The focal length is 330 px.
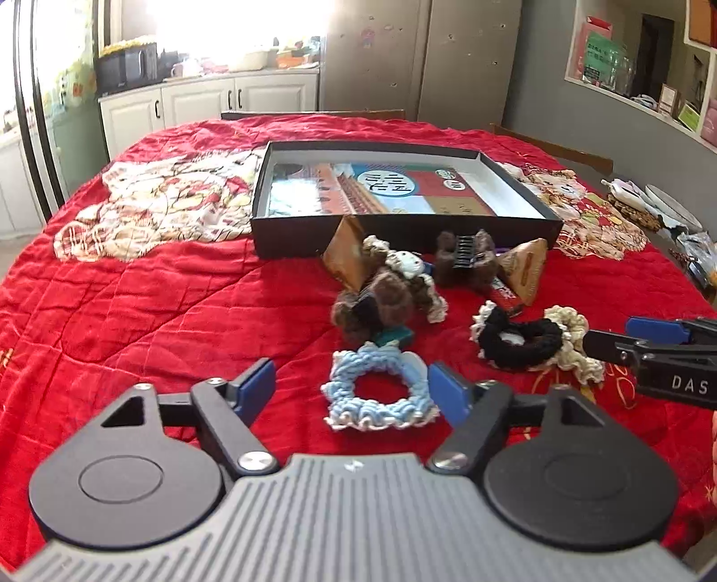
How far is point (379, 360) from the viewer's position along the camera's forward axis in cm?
18.8

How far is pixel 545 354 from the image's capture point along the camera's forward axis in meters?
0.19

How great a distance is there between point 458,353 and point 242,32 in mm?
2343

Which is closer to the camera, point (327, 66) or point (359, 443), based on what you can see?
point (359, 443)

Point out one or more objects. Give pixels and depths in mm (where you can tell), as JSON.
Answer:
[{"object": "box", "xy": [403, 224], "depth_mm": 282}, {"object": "blue scrunchie", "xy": [379, 394]}]

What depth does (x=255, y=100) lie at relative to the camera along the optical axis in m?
1.59

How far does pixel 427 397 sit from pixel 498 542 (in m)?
0.13

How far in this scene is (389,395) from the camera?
0.623ft

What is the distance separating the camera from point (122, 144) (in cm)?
157.0

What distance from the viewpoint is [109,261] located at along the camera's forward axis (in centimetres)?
26.6

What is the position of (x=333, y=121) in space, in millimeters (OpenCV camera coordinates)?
(-44, -330, 618)

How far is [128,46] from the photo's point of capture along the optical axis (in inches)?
47.03

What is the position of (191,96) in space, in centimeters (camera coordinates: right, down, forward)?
(-91.8, -105.3, 149.1)

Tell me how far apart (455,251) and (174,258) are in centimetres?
25.1

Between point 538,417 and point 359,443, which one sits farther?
point 359,443

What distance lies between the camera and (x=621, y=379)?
0.651ft

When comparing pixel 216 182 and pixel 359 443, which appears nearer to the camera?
pixel 359 443

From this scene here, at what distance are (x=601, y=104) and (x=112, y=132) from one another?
100.09 inches
